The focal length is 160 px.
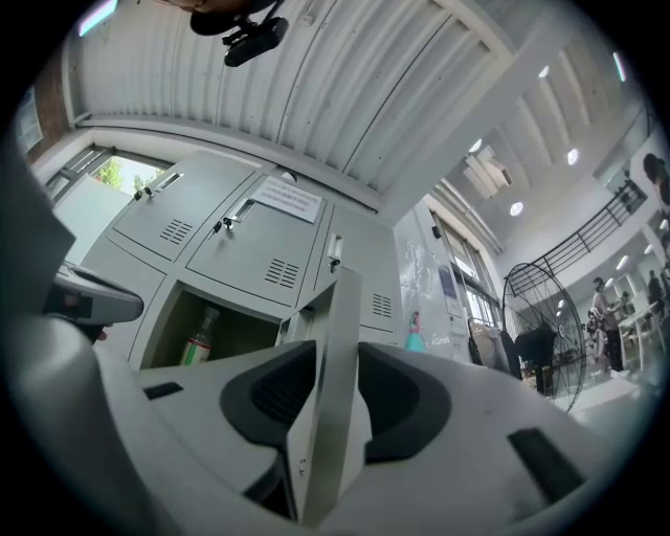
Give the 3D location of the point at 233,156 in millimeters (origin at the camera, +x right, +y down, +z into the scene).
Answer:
(-930, -985, 1125)

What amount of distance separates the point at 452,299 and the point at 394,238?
140.4cm

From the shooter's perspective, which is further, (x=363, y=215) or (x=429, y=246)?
(x=429, y=246)

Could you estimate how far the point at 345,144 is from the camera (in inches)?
50.32

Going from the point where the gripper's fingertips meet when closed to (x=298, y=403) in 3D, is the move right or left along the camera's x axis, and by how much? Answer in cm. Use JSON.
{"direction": "left", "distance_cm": 1.8}

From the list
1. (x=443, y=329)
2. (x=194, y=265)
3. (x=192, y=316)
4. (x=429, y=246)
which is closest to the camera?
(x=194, y=265)

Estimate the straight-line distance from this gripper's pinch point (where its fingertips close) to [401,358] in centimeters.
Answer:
5.3

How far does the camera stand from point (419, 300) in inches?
24.78

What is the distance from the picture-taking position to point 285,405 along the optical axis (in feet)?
0.231

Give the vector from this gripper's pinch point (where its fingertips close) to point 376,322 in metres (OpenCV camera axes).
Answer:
(0.117, 0.107, 0.305)

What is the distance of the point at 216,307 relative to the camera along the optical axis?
0.367 metres

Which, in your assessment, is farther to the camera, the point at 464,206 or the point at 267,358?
the point at 464,206

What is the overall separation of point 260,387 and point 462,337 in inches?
74.78

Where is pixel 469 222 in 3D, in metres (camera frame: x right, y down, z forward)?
(4.112, -1.297, 3.940)

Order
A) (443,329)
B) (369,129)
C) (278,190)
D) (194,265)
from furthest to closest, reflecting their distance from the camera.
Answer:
(369,129) > (443,329) > (278,190) > (194,265)

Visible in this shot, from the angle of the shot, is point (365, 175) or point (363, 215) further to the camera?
point (365, 175)

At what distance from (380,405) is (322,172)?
161.7cm

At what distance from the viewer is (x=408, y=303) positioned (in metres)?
0.587

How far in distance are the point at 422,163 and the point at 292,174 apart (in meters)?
1.126

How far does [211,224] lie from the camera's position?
1.111 ft

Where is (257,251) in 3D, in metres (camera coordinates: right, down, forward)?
(-0.194, -0.031, 0.363)

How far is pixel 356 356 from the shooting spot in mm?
104

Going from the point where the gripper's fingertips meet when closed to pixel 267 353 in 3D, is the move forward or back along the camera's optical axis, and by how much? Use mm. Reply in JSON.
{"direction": "back", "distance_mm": 26}

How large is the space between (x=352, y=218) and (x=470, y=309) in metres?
2.988

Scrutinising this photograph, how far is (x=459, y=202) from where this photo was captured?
3595 mm

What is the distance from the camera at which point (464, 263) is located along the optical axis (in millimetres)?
3411

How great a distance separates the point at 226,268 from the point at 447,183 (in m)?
4.815
